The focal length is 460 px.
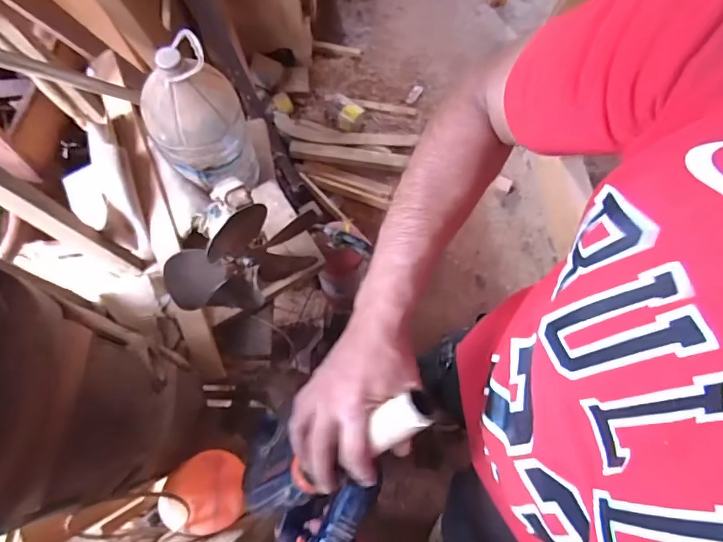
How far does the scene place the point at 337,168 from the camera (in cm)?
161.3

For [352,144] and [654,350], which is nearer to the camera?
[654,350]

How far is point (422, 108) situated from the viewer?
5.744 feet

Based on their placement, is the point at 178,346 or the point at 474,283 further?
the point at 474,283

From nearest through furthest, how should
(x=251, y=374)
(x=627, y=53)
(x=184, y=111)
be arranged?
(x=627, y=53) → (x=184, y=111) → (x=251, y=374)

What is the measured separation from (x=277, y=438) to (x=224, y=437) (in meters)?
0.446

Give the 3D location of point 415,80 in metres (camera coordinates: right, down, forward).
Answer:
(0.208, -0.738, 1.768)

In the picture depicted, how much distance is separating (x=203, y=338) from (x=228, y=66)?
1.121m

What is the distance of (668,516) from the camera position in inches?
9.53

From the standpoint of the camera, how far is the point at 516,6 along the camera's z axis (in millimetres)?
1694

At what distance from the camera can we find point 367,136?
5.436 ft

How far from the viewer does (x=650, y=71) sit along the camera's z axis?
0.250 meters

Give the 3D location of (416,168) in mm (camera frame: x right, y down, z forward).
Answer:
(50, -95, 421)

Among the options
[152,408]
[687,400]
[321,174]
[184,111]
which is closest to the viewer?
[687,400]

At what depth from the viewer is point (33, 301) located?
43.4cm

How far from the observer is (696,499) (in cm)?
22.8

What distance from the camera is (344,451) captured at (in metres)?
0.410

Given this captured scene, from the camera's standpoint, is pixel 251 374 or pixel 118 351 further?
pixel 251 374

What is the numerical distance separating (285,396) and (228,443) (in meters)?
0.408

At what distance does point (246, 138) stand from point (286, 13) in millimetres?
744

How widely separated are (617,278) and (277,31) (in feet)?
5.343

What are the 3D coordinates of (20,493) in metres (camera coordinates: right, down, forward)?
(-0.323, 0.210, 0.428)

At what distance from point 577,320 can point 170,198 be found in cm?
94.4
